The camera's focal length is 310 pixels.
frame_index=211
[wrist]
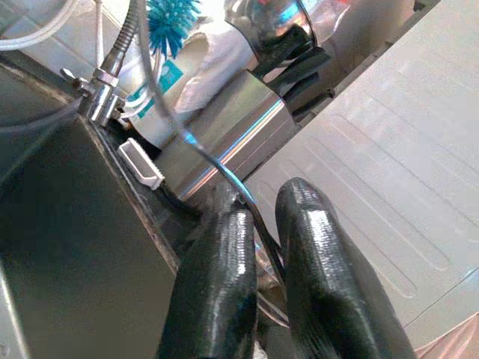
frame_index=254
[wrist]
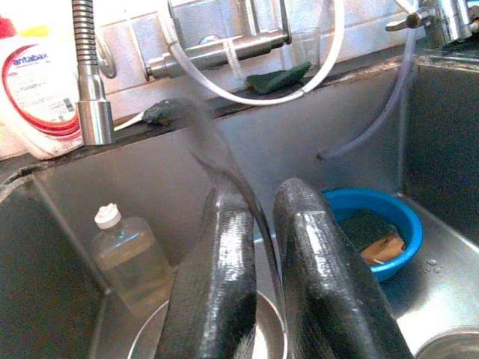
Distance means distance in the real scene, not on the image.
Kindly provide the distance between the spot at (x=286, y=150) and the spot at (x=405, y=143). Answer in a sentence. The distance from the spot at (x=286, y=150) to the spot at (x=405, y=143) is 7.3 inches.
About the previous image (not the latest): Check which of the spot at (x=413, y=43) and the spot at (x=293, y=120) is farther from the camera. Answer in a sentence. Between the spot at (x=413, y=43) and the spot at (x=293, y=120), the one lying at greater depth is the spot at (x=413, y=43).
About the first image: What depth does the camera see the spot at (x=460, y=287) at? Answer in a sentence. The spot at (x=460, y=287) lies at roughly 16.8 inches from the camera.
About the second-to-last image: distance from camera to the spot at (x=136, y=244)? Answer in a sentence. The spot at (x=136, y=244) has a depth from the camera of 13.5 inches.
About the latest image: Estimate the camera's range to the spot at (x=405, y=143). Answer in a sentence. The spot at (x=405, y=143) is at a depth of 17.4 inches.
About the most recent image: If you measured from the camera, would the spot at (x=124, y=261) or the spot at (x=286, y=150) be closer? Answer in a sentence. Of the spot at (x=124, y=261) and the spot at (x=286, y=150), the one in front from the camera's view is the spot at (x=124, y=261).
